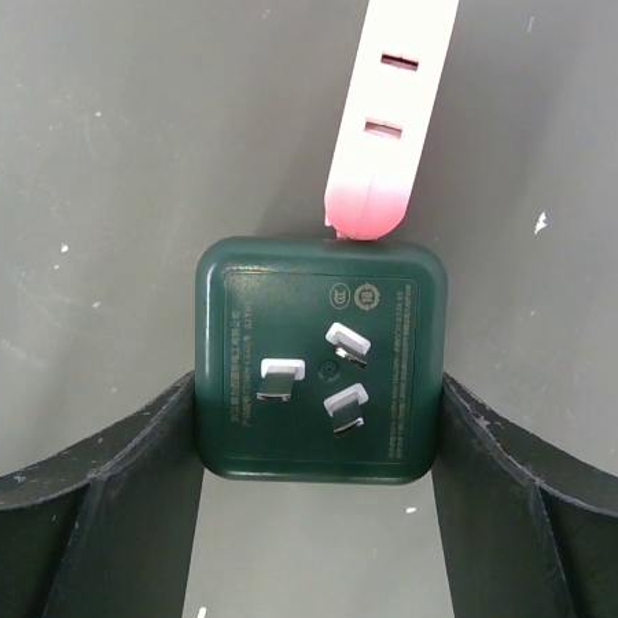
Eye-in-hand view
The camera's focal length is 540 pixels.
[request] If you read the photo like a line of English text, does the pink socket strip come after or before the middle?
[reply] After.
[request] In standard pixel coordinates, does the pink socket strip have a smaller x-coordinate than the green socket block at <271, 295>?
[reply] No.
